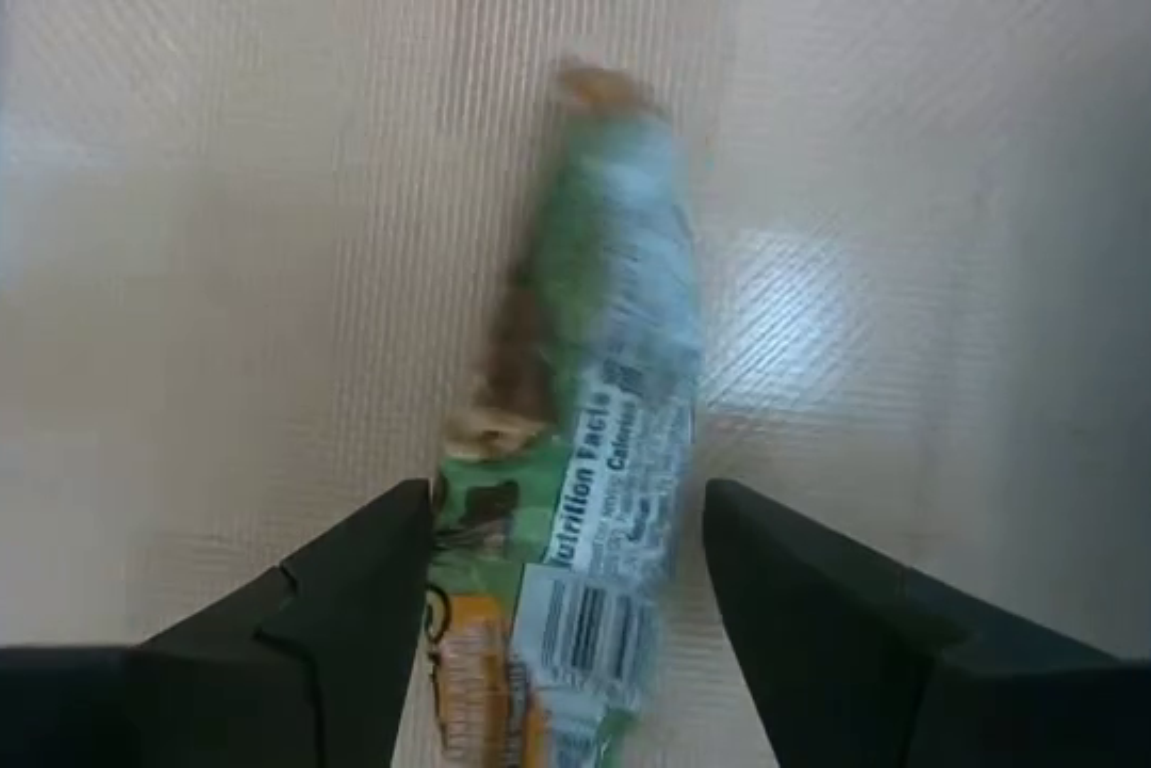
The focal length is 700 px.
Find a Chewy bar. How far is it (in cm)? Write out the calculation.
Pixel: (565, 461)
Edge pixels: (467, 406), (690, 445)
Span in the image = √((690 − 467)² + (445 − 406)²) = 226 px
Actual span ≈ 3.5 cm
Depth = focal length × actual span ÷ span in the image = 700 × 3.5 ÷ 226 = 10.8 cm
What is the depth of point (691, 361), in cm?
10.6
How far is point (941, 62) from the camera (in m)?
0.118
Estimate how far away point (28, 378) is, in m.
0.124
